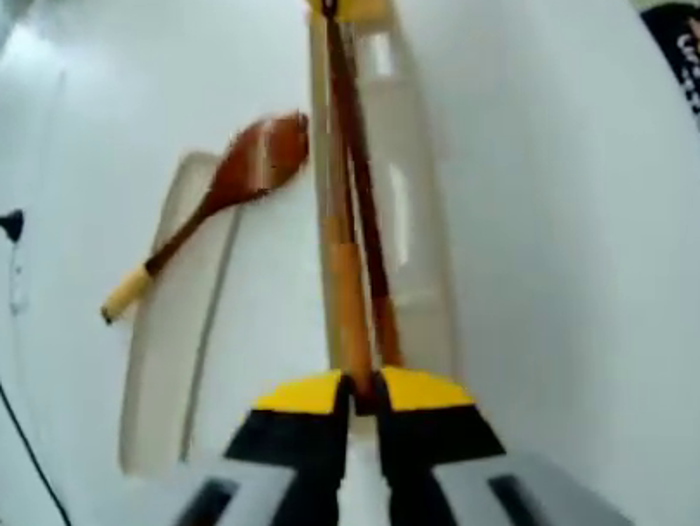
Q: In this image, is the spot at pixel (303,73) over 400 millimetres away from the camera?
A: No.
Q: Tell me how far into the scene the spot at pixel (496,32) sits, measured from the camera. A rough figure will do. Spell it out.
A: One hundred sixty-seven millimetres.
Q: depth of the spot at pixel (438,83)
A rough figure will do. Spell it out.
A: One hundred seventy-three millimetres.
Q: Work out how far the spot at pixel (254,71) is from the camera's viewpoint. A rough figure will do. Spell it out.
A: Two hundred seven millimetres.
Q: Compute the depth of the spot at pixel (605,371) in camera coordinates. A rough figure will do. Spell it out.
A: One hundred thirty-four millimetres.
